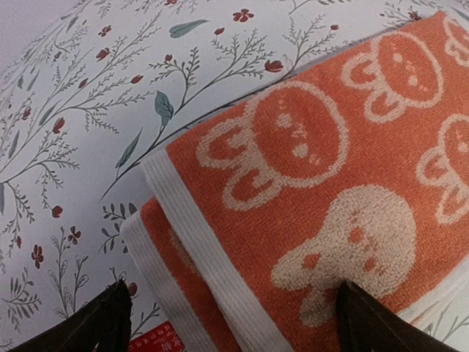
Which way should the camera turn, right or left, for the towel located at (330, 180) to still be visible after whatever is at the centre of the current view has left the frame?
right
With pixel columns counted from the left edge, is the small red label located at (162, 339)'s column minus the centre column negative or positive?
negative
